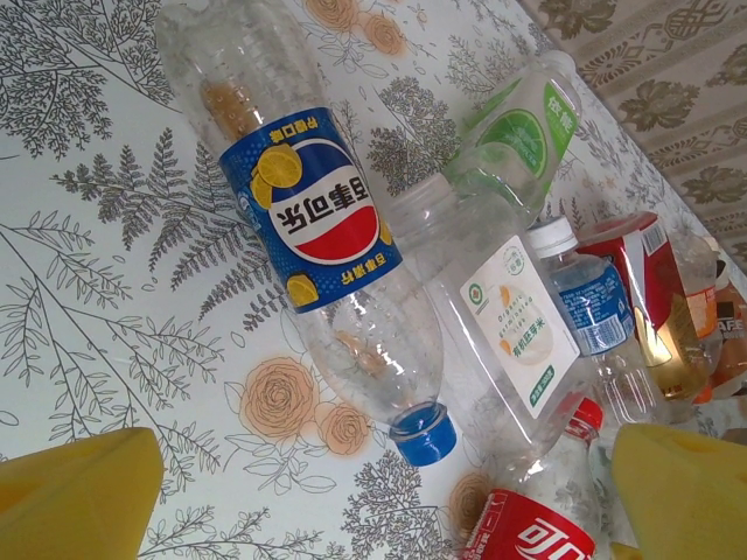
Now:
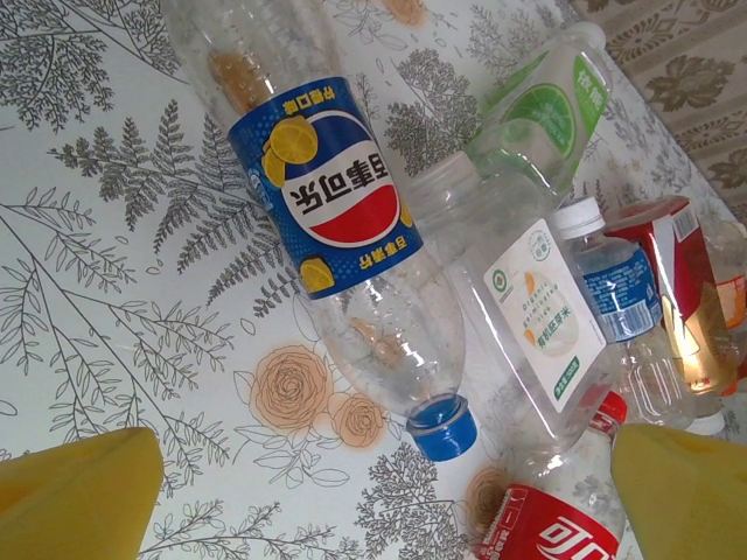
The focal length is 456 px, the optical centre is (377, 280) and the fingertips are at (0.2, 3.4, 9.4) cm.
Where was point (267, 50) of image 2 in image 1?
[256, 83]
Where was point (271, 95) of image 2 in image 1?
[259, 124]
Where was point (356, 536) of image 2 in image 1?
[343, 540]
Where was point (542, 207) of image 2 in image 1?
[516, 224]
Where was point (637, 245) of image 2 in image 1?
[609, 261]
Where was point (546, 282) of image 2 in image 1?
[521, 295]
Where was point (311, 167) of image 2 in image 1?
[296, 190]
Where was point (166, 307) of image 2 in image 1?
[160, 322]
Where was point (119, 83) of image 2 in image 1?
[117, 113]
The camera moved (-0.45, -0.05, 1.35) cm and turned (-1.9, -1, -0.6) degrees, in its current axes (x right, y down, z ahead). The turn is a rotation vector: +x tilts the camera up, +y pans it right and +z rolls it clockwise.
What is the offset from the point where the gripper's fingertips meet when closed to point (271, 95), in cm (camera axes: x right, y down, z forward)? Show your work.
Same point in image 1: (259, 124)
Lens distortion: small, but the shift is too small to rely on once the turn is undone
Estimated depth: about 17.1 cm
Right of the camera = (x - centre x) * depth / focal length = (271 - 377) * 17.1 / 456 = -4.0 cm
Down from the camera = (y - centre y) * depth / focal length = (95 - 280) * 17.1 / 456 = -6.9 cm
Offset = (right, down, depth) - fingertips = (-4.0, -6.9, 17.1) - (0.2, 3.4, 9.4) = (-4.2, -10.3, 7.7) cm
Would closing now pinch that exact spot? no
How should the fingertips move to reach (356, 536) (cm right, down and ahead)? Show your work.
Same point in image 1: (343, 540)
Lens distortion: small
Without the rotation = (343, 540) rotated by (1.9, 1, 0.6) degrees = (349, 520)
Disparity in y = 520 - 536 = -16 px
Pixels from centre = 520 - 280 = 240 px
Depth = (focal length * move down - pixels from centre * move ahead) / disparity = (456 * (-0.05) - 240 * 1.35) / (-16) = (-22.8 - 324) / (-16) = -346.8 / (-16) = 21.7 cm
Right of the camera = (x - centre x) * depth / focal length = (356 - 377) * 21.7 / 456 = -1.0 cm
Down from the camera = (y - centre y) * depth / focal length = (536 - 280) * 21.7 / 456 = 12.2 cm
Offset = (right, down, depth) - fingertips = (-1.0, 12.2, 21.7) - (0.2, 3.4, 9.4) = (-1.2, 8.8, 12.3) cm
Would closing now pinch that exact spot? no
